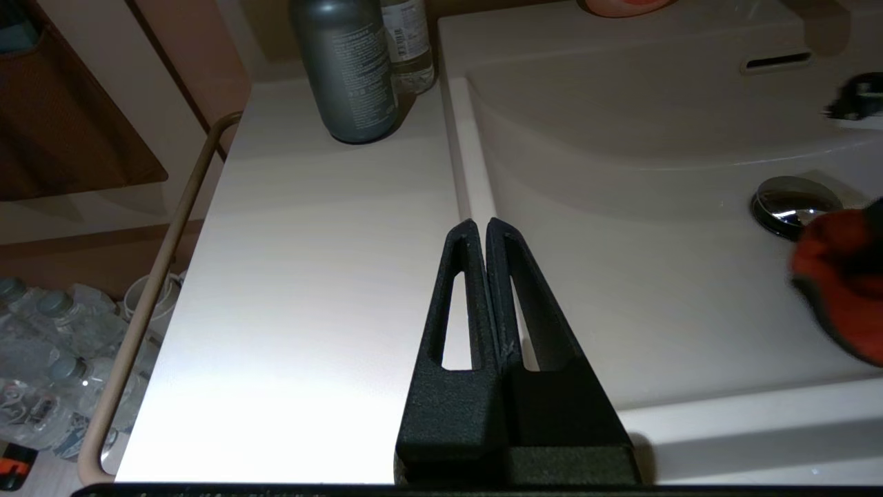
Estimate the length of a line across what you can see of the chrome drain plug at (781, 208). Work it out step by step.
Actual span ~ 7.1 cm
Edges: (759, 224), (821, 183)
Apparent span = sqrt((821 - 759)**2 + (224 - 183)**2) = 74 px
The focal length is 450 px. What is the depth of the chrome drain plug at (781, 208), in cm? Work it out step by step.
Depth = focal length * actual span / apparent span = 450 * 7.1 / 74 = 43.2 cm
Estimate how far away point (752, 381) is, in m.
0.313
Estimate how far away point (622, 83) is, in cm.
42.6
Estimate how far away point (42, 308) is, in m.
0.691
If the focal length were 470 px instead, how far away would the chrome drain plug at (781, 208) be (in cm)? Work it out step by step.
Depth = focal length * actual span / apparent span = 470 * 7.1 / 74 = 45.1 cm
